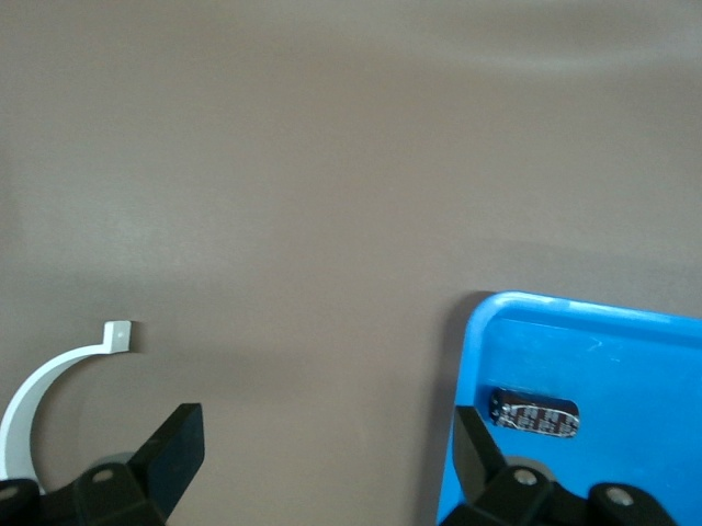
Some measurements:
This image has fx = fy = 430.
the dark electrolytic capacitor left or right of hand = right
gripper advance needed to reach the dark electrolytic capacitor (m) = 0.155
